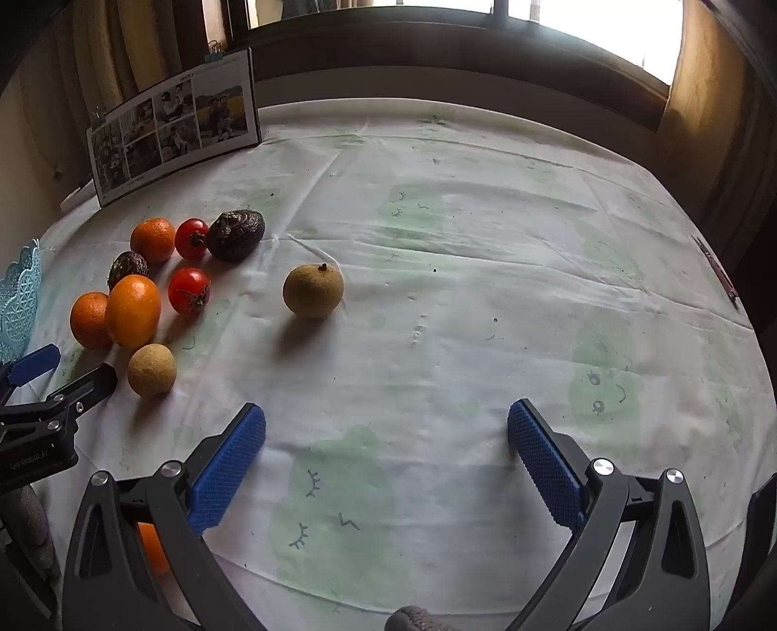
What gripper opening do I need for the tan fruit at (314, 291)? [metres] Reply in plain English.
The breadth of the tan fruit at (314, 291) is about 0.029 metres.
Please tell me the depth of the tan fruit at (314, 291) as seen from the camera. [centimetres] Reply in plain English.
Looking through the camera, the tan fruit at (314, 291) is about 12.9 centimetres away.
